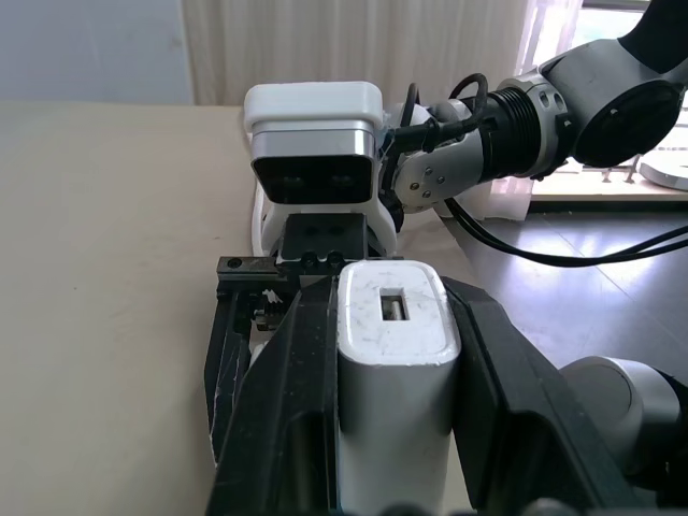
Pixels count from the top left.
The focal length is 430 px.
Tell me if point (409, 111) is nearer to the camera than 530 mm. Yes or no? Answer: yes
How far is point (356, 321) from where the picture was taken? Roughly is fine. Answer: 79 mm
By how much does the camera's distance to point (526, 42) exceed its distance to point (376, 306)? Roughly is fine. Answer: 1337 mm
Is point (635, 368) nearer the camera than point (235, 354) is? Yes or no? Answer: no
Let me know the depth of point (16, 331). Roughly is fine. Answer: 214 mm
